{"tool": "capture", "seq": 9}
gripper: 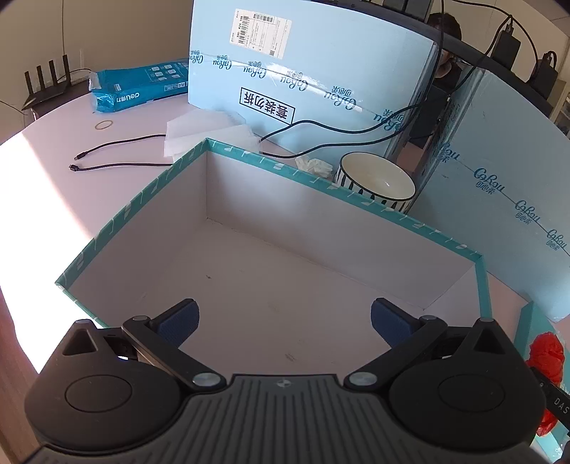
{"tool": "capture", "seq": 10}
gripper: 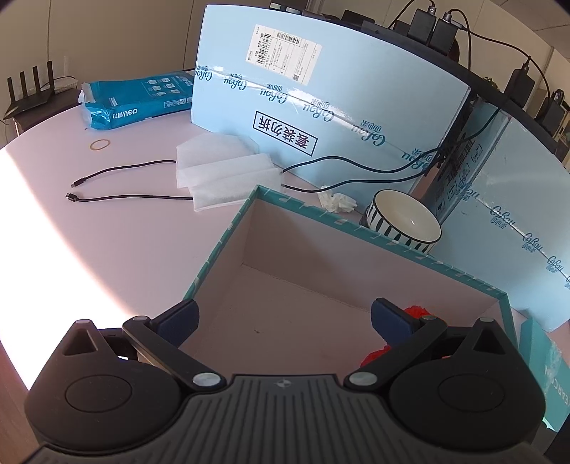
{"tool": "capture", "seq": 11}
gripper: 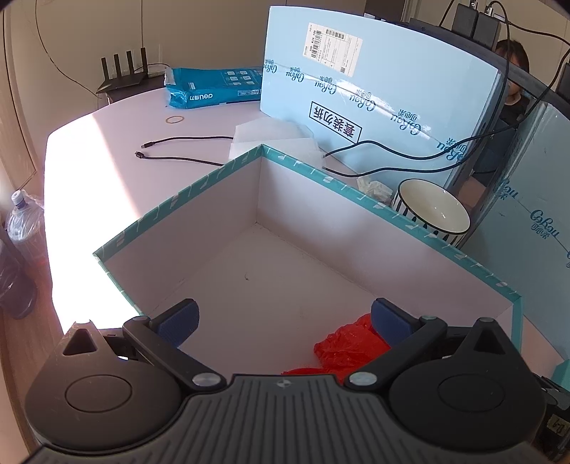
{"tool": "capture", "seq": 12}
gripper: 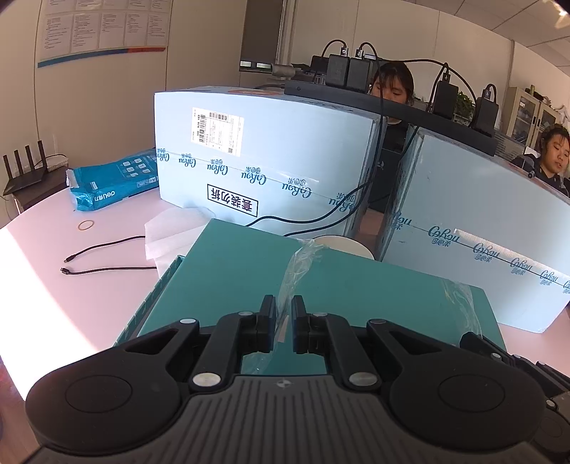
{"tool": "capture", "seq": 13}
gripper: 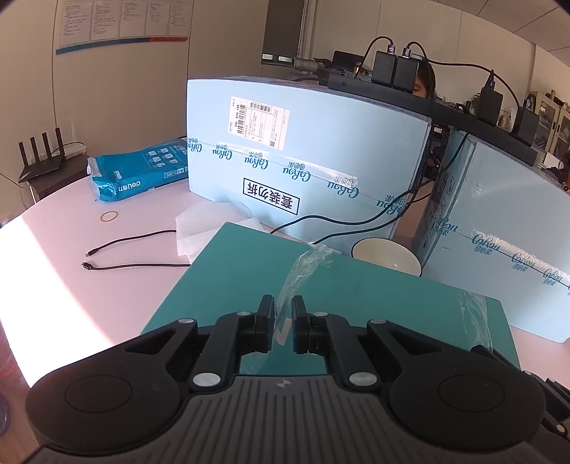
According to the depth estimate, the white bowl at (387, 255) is 401 millimetres from the camera.
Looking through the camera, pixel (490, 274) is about 343 millimetres away.
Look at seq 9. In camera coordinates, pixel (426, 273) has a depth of 260 millimetres.
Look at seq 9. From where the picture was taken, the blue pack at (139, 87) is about 503 millimetres away.
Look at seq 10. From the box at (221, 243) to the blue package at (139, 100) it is 516 millimetres.
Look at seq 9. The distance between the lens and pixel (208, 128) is 433 millimetres.
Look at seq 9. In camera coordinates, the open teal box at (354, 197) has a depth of 232 millimetres.
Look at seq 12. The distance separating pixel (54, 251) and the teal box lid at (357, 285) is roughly 586 millimetres.
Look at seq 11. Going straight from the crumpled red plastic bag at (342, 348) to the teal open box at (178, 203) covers 179 millimetres.
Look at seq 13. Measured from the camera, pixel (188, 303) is 169 millimetres away.
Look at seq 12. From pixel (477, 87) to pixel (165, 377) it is 4196 millimetres.
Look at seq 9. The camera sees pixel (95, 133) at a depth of 427 millimetres.
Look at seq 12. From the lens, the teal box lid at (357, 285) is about 206 millimetres away.
